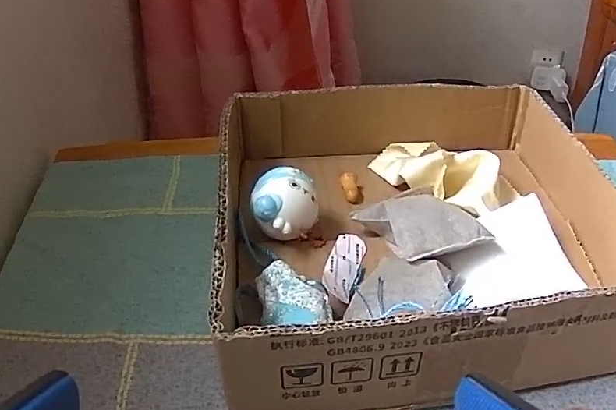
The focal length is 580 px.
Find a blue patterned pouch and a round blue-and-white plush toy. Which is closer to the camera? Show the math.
Blue patterned pouch: pixel (290, 302), depth ≈ 31.8 cm
Round blue-and-white plush toy: pixel (284, 203), depth ≈ 36.6 cm
Compare the depths: 31.8 < 36.6
Closer: blue patterned pouch
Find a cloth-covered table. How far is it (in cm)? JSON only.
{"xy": [117, 262], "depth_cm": 40.9}
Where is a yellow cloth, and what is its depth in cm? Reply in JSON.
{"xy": [438, 173], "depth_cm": 39.2}
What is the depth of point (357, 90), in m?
0.447
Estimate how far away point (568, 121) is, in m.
1.258
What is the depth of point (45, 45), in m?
0.513
